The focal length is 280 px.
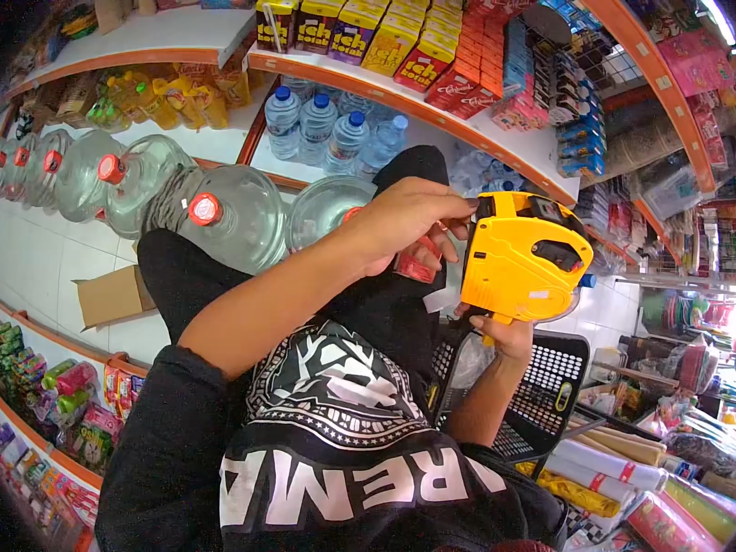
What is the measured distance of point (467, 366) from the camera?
0.802m

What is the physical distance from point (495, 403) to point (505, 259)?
0.235m

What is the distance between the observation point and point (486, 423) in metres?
0.345

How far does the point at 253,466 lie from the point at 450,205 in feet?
0.772

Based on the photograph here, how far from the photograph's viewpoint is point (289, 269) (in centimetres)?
21.2

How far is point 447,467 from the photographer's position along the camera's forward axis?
19.6 cm

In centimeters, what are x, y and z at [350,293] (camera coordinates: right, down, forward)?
(-2.5, 2.5, 40.1)

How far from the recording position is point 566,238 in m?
0.190

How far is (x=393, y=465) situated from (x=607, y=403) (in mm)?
1922

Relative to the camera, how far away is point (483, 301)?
27.8cm

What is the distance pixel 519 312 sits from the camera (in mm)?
279

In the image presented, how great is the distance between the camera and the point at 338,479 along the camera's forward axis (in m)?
0.169

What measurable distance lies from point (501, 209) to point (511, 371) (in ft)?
0.814

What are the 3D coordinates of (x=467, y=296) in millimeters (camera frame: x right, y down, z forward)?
(102, 21, 277)

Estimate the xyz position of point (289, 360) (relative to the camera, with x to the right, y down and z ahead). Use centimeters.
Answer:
(-9.7, 10.4, 32.9)

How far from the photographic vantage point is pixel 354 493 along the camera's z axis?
0.157 m

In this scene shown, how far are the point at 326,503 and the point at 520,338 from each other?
0.278 m
